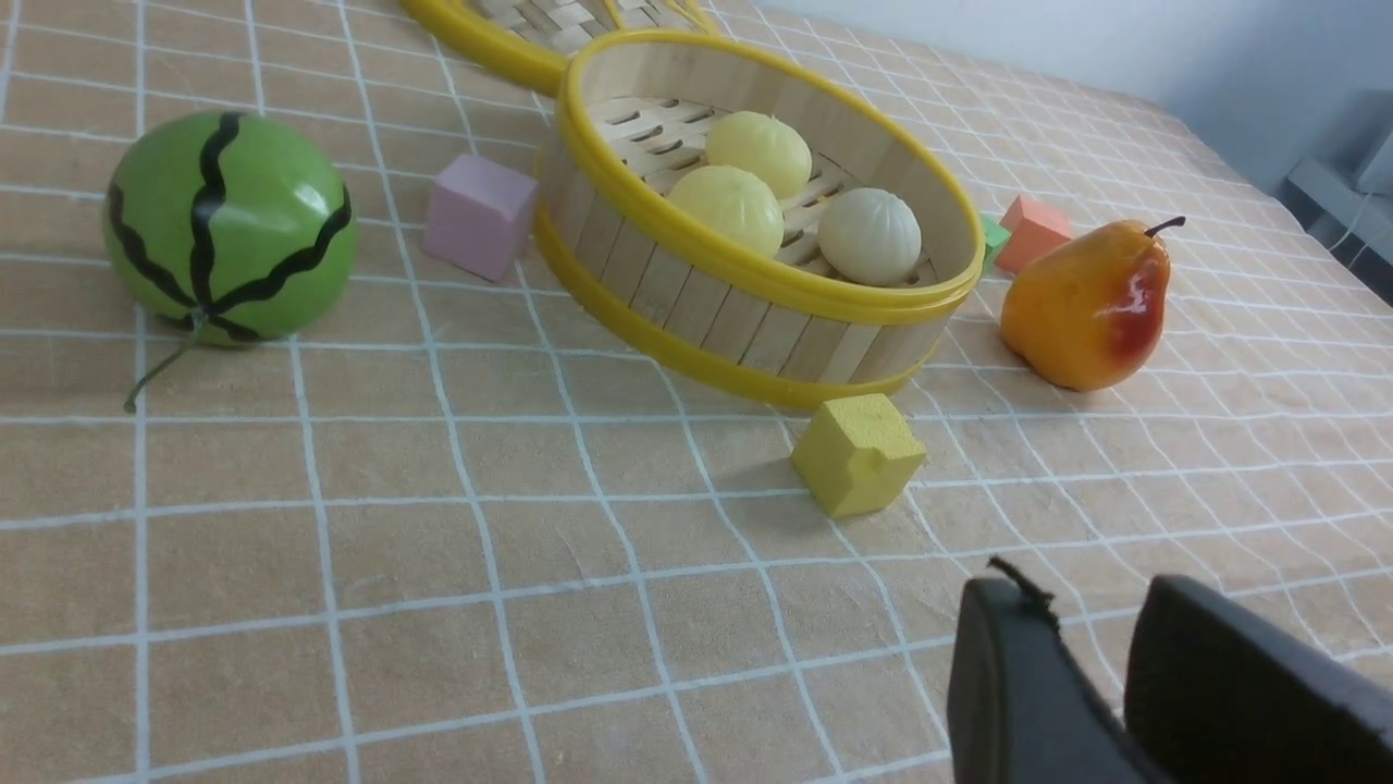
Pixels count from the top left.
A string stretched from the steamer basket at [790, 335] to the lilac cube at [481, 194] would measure 6 inches.
